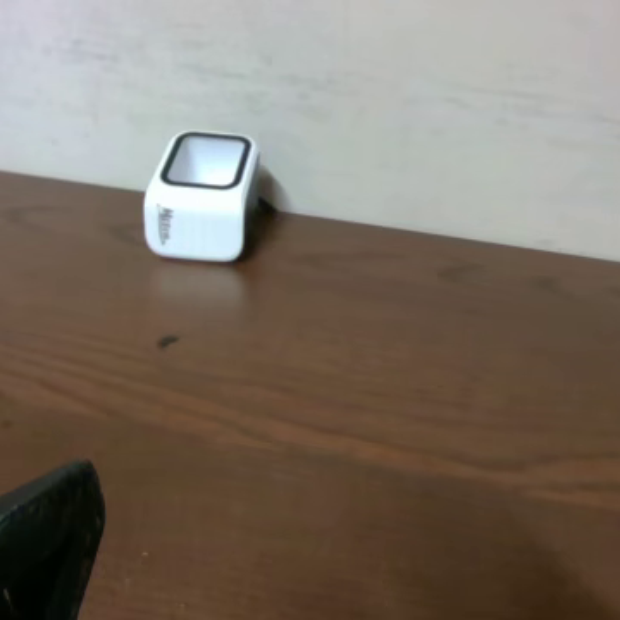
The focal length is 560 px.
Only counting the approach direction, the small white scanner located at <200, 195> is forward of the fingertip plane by 0.406 m.
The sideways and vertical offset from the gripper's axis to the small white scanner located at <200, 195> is 0.155 m left and 0.041 m down.
